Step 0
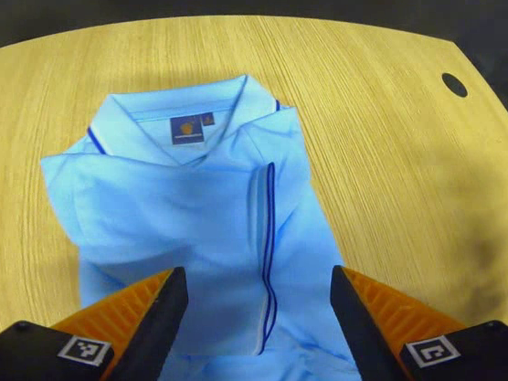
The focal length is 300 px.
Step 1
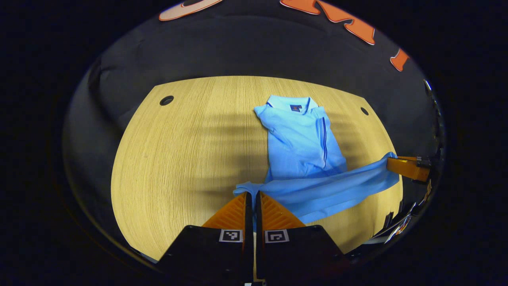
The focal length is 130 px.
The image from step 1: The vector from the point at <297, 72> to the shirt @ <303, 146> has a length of 36.5 centimeters.
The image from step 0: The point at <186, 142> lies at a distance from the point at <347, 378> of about 25.5 centimeters.
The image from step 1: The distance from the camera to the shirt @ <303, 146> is 28.4 centimeters.
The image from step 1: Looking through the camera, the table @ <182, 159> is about 26.6 centimeters away.
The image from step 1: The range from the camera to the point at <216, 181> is 24.6 centimeters.
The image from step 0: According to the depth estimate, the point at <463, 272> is 23.4 centimeters from the camera.
